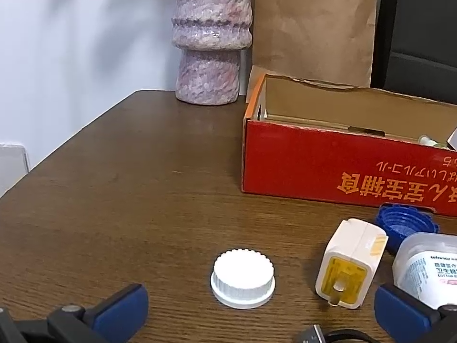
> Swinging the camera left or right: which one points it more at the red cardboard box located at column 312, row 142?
Right
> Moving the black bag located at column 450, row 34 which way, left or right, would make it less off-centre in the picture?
Left
